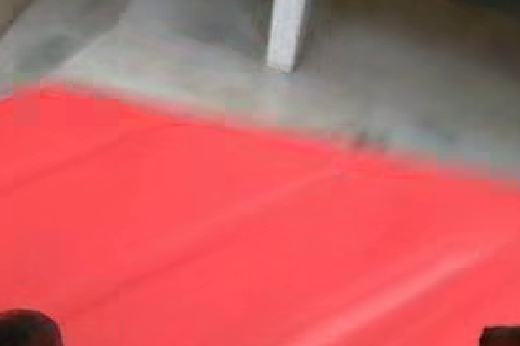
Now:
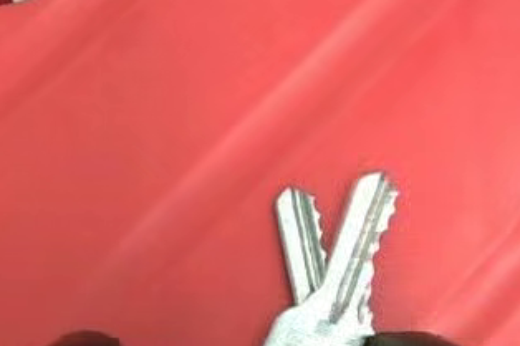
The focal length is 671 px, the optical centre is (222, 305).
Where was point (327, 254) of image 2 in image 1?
out of view
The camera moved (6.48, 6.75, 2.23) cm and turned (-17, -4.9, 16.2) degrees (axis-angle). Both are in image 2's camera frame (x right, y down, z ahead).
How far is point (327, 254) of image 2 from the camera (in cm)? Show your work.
Same point in image 1: out of view, so can't triangulate
Estimated depth ≈ 10.9 cm
